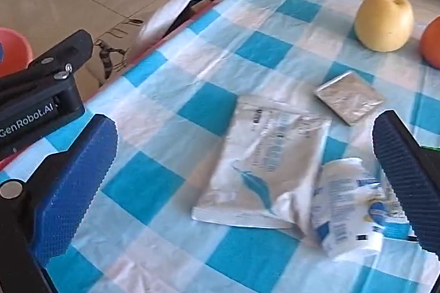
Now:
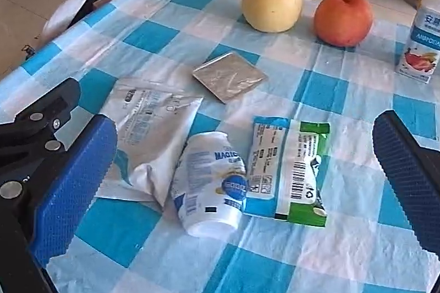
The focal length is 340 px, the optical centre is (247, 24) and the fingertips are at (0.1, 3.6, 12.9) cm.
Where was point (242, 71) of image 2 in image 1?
[363, 93]
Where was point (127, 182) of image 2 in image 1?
[270, 212]
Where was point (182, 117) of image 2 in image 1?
[315, 141]
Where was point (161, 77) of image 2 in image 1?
[283, 95]
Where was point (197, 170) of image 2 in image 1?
[340, 198]
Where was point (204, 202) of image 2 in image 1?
[355, 230]
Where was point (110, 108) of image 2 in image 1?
[238, 130]
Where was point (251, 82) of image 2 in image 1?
[373, 104]
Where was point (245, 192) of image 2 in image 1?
[386, 218]
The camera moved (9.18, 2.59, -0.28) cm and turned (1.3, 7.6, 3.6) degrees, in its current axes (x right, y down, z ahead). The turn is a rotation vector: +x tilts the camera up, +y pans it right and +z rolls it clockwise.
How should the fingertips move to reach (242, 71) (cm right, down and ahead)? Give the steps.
Same point in image 1: (363, 93)
Lens distortion: too large to triangulate
Depth ≈ 37.5 cm
Right of the camera = (x - centre x) × depth / focal length = (242 - 247) × 37.5 / 340 = -0.6 cm
Down from the camera = (y - centre y) × depth / focal length = (71 - 24) × 37.5 / 340 = 5.2 cm
Offset = (right, down, depth) - fingertips = (-0.6, 5.2, 37.5) - (0.1, 3.6, 12.9) = (-0.7, 1.6, 24.6) cm
Between the fingers? no
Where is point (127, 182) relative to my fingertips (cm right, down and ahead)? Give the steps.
Same point in image 1: (270, 212)
Lens distortion: too large to triangulate
Depth ≈ 23.7 cm
Right of the camera ≈ -9.6 cm
Down from the camera ≈ 12.6 cm
Offset = (right, down, depth) - fingertips = (-9.6, 12.6, 23.7) - (0.1, 3.6, 12.9) = (-9.7, 9.0, 10.8) cm
Between the fingers? no
